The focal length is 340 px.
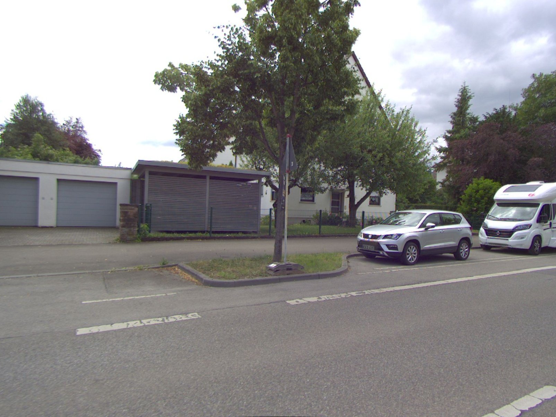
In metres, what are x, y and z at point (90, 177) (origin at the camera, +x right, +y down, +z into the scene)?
(-8.33, -1.31, 15.24)

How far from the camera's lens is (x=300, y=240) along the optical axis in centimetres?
1323

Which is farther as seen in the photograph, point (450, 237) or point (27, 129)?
point (27, 129)

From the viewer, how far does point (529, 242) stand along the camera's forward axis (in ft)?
43.3

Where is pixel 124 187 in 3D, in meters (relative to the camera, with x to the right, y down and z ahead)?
(-7.09, -0.95, 15.88)

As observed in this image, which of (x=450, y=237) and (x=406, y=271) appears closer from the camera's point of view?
(x=406, y=271)

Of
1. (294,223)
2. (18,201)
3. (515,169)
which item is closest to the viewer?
(18,201)

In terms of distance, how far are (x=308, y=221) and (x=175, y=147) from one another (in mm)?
13717

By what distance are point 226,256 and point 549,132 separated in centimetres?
2918

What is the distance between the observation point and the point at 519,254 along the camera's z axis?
1261cm

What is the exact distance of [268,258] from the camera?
8610 millimetres

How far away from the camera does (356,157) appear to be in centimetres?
1625

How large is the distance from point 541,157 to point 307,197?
776 inches

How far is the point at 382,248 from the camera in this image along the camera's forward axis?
32.5 feet

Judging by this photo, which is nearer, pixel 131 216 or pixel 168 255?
pixel 168 255

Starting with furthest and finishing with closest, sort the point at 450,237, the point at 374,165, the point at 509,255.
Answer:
the point at 374,165, the point at 509,255, the point at 450,237

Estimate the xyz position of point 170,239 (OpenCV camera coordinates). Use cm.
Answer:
(-365, 102, 1166)

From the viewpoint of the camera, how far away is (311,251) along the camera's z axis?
10550 millimetres

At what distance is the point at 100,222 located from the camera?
15744 mm

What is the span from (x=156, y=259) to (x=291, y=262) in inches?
135

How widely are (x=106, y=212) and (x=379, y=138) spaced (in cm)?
1342

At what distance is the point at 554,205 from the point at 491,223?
2.68 m

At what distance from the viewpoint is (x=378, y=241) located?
9.93 m
